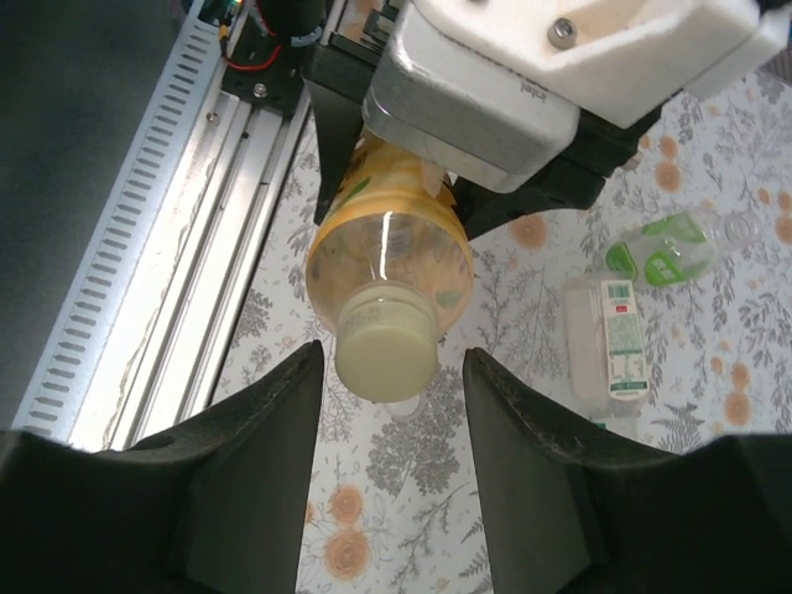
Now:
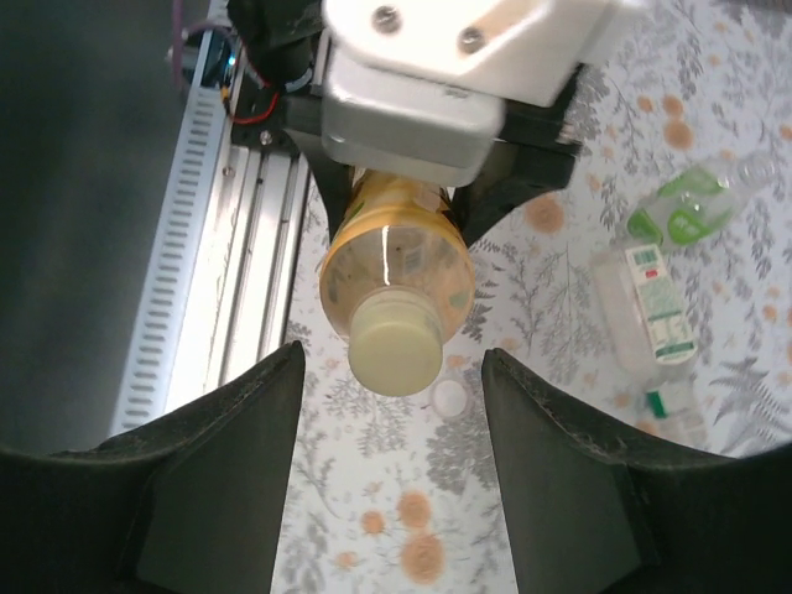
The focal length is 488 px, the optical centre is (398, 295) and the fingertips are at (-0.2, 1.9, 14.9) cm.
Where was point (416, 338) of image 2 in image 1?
[417, 348]
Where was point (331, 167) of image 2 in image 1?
[340, 134]
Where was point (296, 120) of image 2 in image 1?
[321, 72]
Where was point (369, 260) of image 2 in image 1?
[370, 246]
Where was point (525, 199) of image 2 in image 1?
[535, 210]
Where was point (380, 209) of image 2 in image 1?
[391, 192]
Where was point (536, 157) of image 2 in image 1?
[567, 172]
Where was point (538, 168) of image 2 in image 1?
[567, 184]
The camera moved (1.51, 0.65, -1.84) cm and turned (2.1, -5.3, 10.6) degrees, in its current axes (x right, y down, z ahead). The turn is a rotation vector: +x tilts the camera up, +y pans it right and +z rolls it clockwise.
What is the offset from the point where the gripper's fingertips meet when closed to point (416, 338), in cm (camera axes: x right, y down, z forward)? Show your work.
In image 1: (417, 348)
Lens distortion: small
With the camera's turn undone = (417, 348) rotated by (-2.1, 5.3, -10.6) degrees = (474, 358)
Parallax in x = 474 - 416 = 58 px
Pixels from centre = 474 - 398 = 76 px
Depth = (focal length · move right - pixels from centre · move ahead) / parallax = (488 · 1.51 - 76 · (-1.84)) / 58 = (736.88 - (-139.84)) / 58 = 876.72 / 58 = 15.1 cm
Right of the camera = (x - centre x) · depth / focal length = (416 - 398) · 15.1 / 488 = 0.6 cm
Down from the camera = (y - centre y) · depth / focal length = (338 - 295) · 15.1 / 488 = 1.3 cm
Offset = (right, down, depth) - fingertips = (0.6, 1.3, 15.1) - (-0.2, 1.9, 14.9) = (0.8, -0.6, 0.2) cm
Between the fingers? maybe
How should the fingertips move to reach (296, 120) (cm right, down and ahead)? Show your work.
In image 1: (321, 72)
Lens distortion: small
With the camera's turn undone = (321, 72) rotated by (-2.1, 5.3, -10.6) degrees = (331, 109)
Parallax in x = 331 - 296 = 35 px
Pixels from centre = 331 - 398 = -67 px
Depth = (focal length · move right - pixels from centre · move ahead) / parallax = (488 · 1.51 - (-67) · (-1.84)) / 35 = (736.88 - 123.28) / 35 = 613.6 / 35 = 17.5 cm
Right of the camera = (x - centre x) · depth / focal length = (296 - 398) · 17.5 / 488 = -3.7 cm
Down from the camera = (y - centre y) · depth / focal length = (120 - 295) · 17.5 / 488 = -6.3 cm
Offset = (right, down, depth) - fingertips = (-3.7, -6.3, 17.5) - (-0.2, 1.9, 14.9) = (-3.5, -8.2, 2.6) cm
Between the fingers? no
